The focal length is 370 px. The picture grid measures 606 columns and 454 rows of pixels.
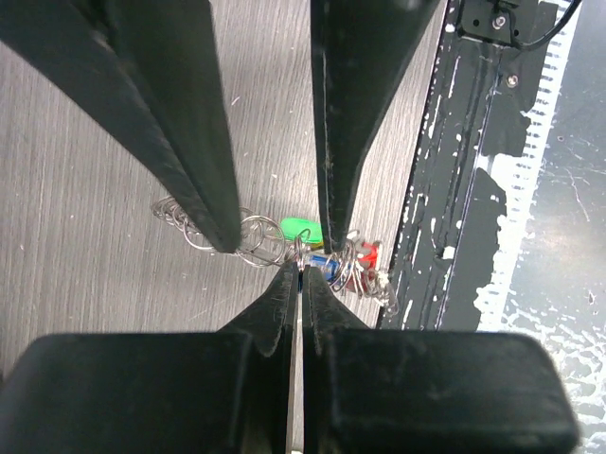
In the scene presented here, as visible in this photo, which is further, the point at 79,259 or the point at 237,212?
the point at 79,259

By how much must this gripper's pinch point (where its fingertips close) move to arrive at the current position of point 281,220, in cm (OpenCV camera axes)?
(-1.8, -2.4, 20.6)

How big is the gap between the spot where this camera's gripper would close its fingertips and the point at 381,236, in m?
0.232

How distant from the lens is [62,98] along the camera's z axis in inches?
12.85

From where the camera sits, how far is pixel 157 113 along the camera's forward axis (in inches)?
2.60

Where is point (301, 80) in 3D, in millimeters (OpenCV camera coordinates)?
(-1, -137, 343)

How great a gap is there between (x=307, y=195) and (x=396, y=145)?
0.324 ft

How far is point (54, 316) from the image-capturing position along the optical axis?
1.143 feet

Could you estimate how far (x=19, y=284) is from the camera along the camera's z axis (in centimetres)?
34.2

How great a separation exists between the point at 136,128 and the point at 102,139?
12.21 inches

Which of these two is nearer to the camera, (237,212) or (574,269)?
(237,212)

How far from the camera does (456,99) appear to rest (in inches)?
14.06

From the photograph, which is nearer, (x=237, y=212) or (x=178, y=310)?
(x=237, y=212)

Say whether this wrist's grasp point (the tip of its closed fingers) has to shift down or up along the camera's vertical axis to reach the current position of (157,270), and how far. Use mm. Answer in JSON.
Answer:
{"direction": "down", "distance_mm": 23}

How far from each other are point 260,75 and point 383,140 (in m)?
0.130

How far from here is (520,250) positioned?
1.248 feet

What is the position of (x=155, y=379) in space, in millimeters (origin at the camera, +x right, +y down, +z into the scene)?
(-13, 13, 31)

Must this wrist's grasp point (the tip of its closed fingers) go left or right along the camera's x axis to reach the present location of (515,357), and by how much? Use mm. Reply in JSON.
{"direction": "right", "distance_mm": 21}

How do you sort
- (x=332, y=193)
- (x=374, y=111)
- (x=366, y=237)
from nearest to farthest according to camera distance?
(x=374, y=111) → (x=332, y=193) → (x=366, y=237)

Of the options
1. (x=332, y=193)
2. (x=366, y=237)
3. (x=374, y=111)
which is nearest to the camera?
(x=374, y=111)

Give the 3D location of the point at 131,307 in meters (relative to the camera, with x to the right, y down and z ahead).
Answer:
(-0.165, 0.076, 0.354)

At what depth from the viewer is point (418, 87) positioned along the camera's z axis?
353 mm

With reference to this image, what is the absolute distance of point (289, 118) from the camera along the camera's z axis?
1.135 ft

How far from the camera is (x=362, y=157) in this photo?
7.8 centimetres

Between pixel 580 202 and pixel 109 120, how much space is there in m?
0.450

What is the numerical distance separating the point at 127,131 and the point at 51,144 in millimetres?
328

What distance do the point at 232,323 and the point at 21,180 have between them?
349mm
